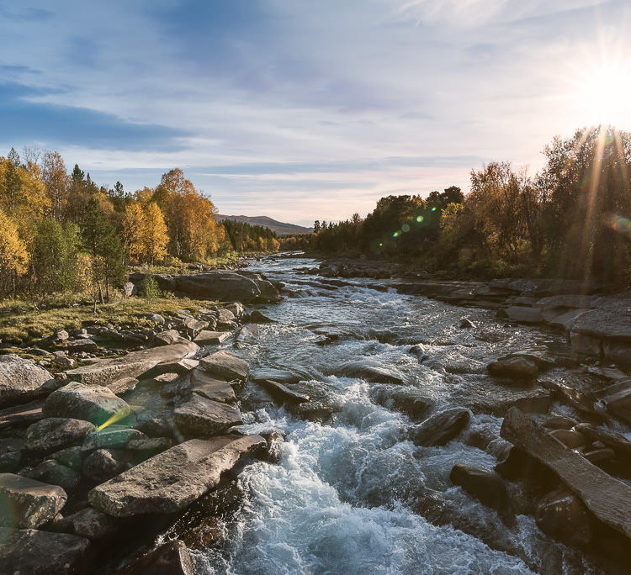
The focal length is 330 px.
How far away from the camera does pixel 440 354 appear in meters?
16.3

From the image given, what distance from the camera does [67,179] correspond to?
2351 inches

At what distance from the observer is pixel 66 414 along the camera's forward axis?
8891 millimetres

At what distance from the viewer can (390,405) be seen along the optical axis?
1148 cm

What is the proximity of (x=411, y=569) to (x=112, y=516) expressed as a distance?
558 cm

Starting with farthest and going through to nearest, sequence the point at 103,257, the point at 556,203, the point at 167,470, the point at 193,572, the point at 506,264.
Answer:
1. the point at 506,264
2. the point at 556,203
3. the point at 103,257
4. the point at 167,470
5. the point at 193,572

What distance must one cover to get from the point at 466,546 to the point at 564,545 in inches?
68.0

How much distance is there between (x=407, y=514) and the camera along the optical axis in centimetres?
708

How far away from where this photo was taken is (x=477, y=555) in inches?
238

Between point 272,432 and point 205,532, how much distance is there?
11.1 feet

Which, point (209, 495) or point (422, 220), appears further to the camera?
point (422, 220)

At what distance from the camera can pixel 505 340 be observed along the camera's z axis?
18.5 metres

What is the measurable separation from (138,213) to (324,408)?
147 ft

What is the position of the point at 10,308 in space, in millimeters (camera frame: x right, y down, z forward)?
(-18094, 1223, 19484)

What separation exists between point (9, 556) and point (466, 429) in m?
10.3

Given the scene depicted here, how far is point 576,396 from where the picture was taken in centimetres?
1111

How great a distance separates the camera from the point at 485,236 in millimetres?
47344

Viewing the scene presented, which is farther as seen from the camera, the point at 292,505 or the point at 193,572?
the point at 292,505

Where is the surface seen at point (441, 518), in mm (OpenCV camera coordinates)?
(2642, 4851, 6898)

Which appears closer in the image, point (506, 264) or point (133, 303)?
point (133, 303)

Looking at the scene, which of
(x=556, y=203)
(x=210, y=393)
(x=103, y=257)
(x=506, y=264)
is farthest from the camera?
(x=506, y=264)

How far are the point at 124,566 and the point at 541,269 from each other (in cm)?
3439

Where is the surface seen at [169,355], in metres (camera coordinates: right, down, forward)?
(-6.44, 2.99, 14.49)
